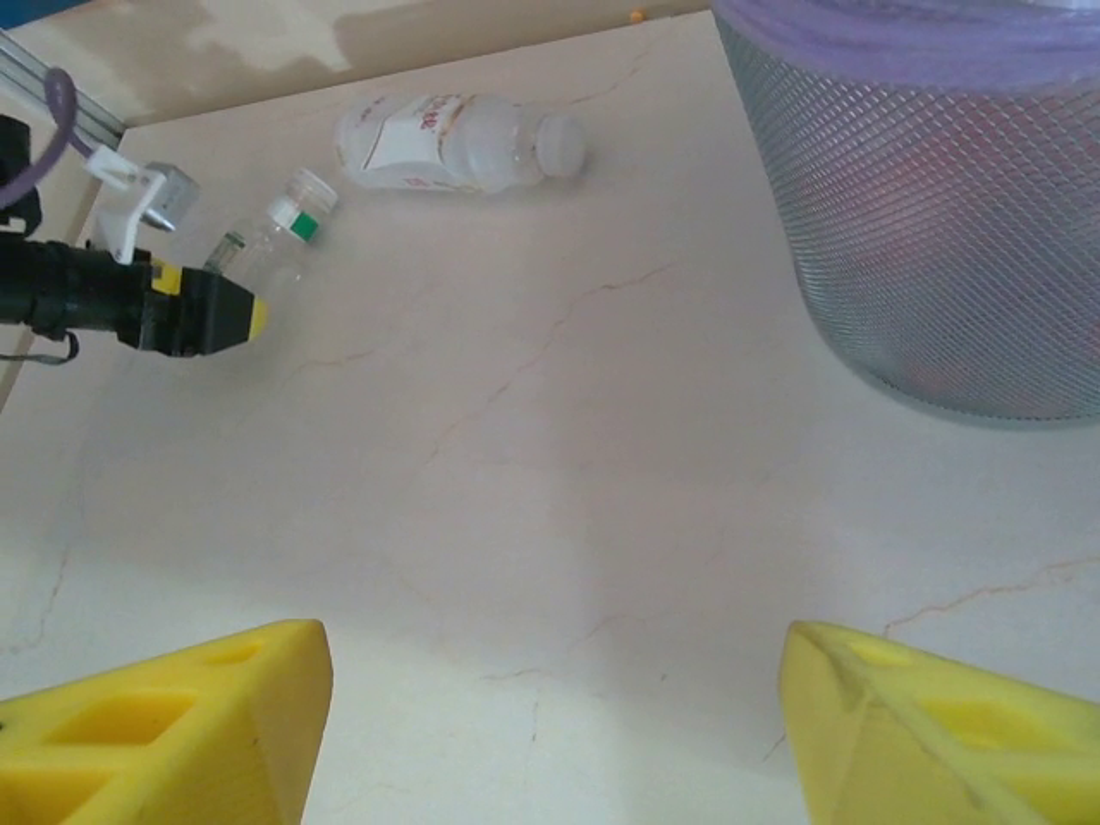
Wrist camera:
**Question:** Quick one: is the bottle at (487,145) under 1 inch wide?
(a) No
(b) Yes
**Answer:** a

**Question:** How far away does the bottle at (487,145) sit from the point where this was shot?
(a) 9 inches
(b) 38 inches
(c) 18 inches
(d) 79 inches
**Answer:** c

